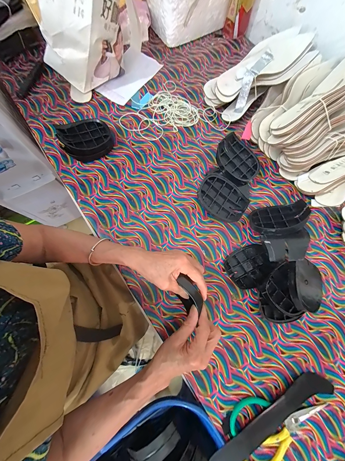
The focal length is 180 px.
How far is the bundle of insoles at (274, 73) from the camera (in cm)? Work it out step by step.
Endpoints: (212, 107), (308, 32)
Physical size ≈ 33.4 cm
Apparent size = √((308 - 212)² + (107 - 32)²) = 122 px
Depth = focal length × physical size / apparent size = 180 × 33.4 / 122 = 49.3 cm
